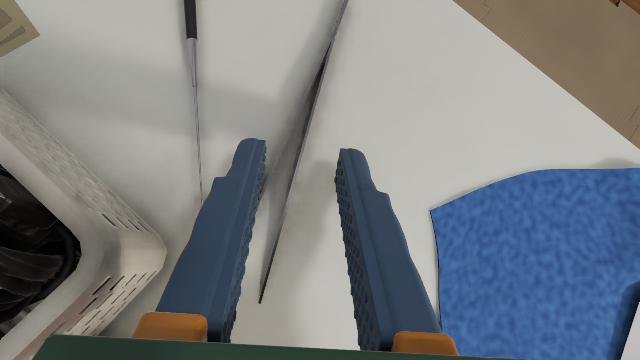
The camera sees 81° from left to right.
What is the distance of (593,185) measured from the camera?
0.206 m

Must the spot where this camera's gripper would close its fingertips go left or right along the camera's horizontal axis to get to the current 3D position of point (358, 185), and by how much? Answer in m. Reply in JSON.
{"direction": "right", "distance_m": 0.022}

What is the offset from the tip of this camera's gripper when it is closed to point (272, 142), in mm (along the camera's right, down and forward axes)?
(-16, -11, 25)

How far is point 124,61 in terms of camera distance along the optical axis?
0.193m

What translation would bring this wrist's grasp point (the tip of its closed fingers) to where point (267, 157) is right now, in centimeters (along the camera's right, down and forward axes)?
(-1.8, -0.3, 2.4)

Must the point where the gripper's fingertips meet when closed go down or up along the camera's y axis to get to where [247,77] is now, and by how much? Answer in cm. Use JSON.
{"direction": "up", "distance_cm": 4.5}

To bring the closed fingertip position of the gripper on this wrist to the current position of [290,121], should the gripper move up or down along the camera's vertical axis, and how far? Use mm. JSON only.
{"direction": "up", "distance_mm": 22}

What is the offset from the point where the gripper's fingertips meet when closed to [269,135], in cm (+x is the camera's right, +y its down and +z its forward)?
(-1.8, -1.4, 2.6)

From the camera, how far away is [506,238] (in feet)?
0.642

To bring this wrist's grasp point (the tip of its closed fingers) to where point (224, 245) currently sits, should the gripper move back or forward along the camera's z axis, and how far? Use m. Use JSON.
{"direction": "back", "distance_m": 0.071}

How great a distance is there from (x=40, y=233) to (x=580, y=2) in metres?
0.790

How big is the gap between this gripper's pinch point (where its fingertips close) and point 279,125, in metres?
0.036

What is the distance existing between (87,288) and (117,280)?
0.083 ft

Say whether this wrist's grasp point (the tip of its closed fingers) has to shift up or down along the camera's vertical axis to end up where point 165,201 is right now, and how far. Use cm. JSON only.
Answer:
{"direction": "down", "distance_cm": 1.9}

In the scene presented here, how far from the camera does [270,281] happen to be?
7.09 inches

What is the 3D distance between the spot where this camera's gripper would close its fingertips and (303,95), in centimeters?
4.8

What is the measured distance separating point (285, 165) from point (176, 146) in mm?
55

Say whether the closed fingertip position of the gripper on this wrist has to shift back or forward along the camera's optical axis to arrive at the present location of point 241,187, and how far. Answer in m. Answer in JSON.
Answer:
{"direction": "back", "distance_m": 0.045}

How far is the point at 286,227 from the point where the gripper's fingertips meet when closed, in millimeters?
38

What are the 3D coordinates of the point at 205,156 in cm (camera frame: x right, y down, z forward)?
(-5.7, -1.2, 18.8)
